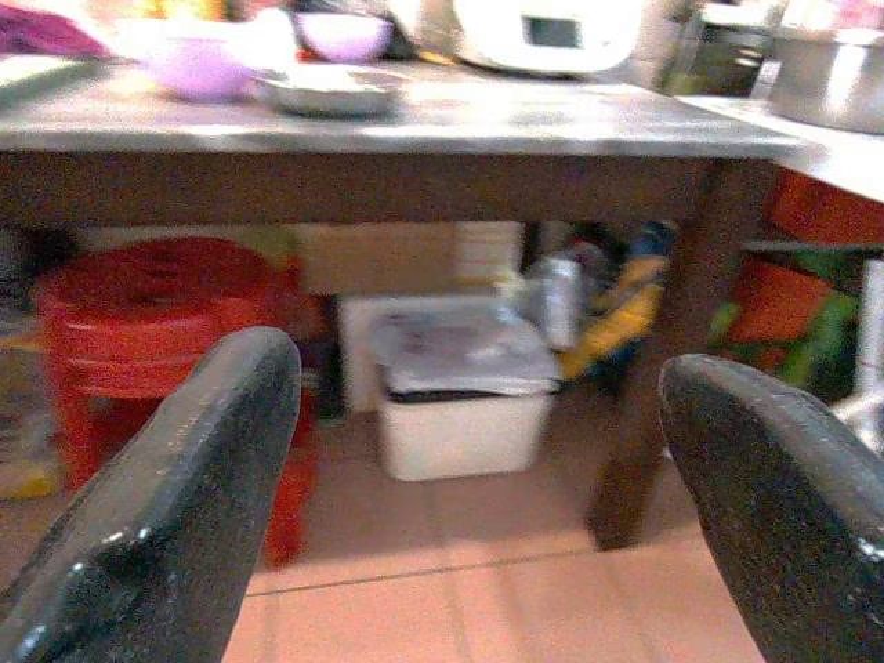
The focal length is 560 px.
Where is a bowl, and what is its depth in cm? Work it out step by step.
Position in the image: (341, 37)
Opposite edges: (300, 36), (389, 40)
Size in the image = √((389 - 300)² + (40 - 36)²) = 89 px
Real size ≈ 14.6 cm
Distance from the camera = focal length · real size / size in the image = 560 · 14.6 / 89 = 91.9 cm
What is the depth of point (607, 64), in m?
0.88
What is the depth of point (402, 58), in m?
0.99
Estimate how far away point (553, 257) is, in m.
1.18
